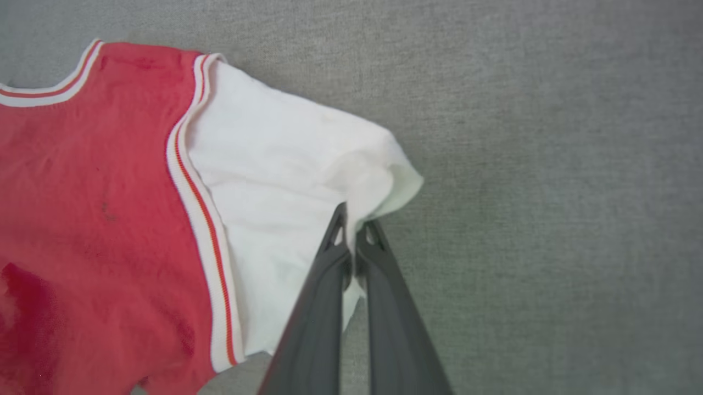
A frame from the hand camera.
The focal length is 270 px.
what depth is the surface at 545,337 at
Looking through the camera, the surface at 545,337 is about 11.3 cm away.
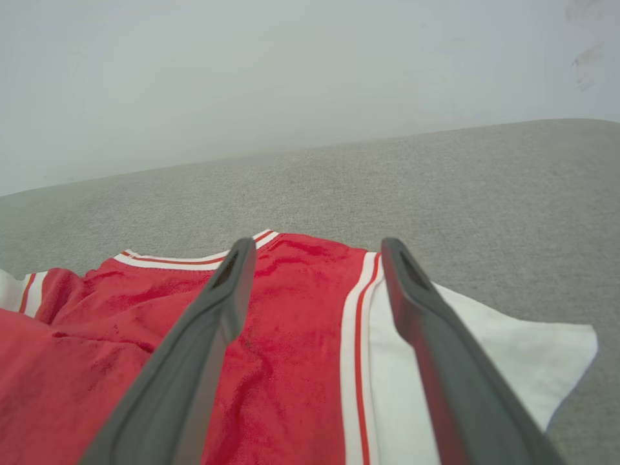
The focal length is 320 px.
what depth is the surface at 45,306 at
Looking through the camera, the surface at 45,306 is about 23.5 cm away.
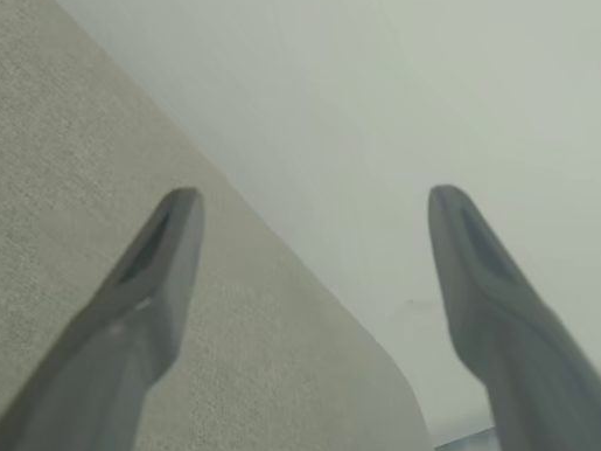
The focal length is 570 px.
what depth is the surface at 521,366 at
Looking through the camera, the surface at 521,366 is about 7.2 cm away.
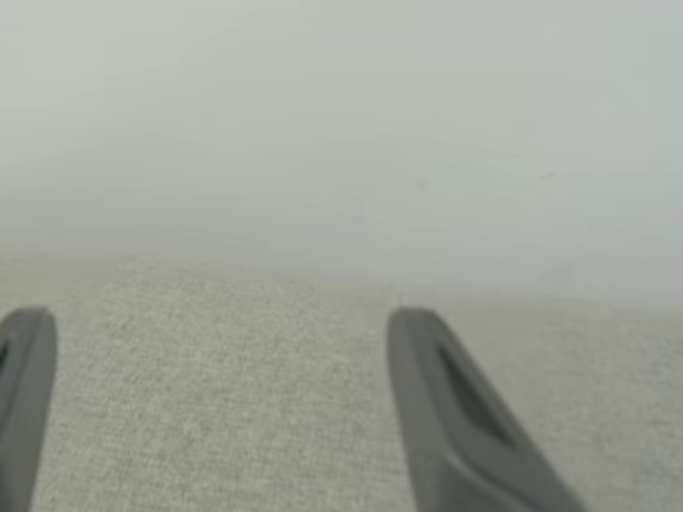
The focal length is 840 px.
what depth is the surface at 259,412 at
Looking through the camera, the surface at 259,412 is about 28.1 cm away.
